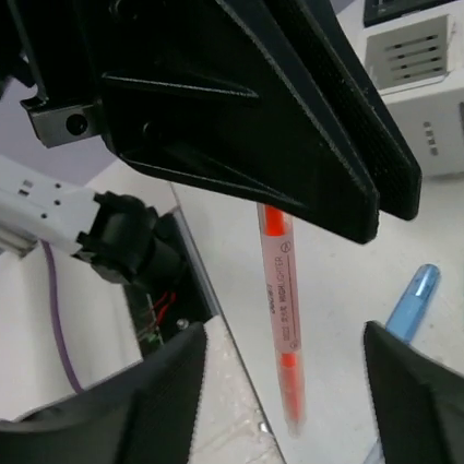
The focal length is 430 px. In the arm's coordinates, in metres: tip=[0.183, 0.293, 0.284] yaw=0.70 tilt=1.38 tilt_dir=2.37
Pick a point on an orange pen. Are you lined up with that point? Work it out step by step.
Orange pen: at (274, 223)
Where the gripper would land if it went straight down: (432, 420)
Offset right in the image ≈ 0.017 m, after correcting for the viewing angle (in raw pixels, the point is left of the landing spot)
Offset up in the image ≈ 0.013 m
Image right, in the arm's axes = (cos(yaw), sin(yaw)) = (cos(0.70), sin(0.70)) = (0.765, 0.644)
Image up, in the arm's axes = (-sin(yaw), cos(yaw)) = (-0.644, 0.765)
Move = offset right * image right + offset up * image up = 0.017 * (0.765, 0.644) + 0.013 * (-0.644, 0.765) = (0.005, 0.021) m
Target = tip + move = (0.183, 0.293) + (0.005, 0.021) = (0.188, 0.314) m
Length of the move = sqrt(0.005^2 + 0.021^2) = 0.022 m
Lined up (within 0.02 m)? 0.022 >= 0.02, so no
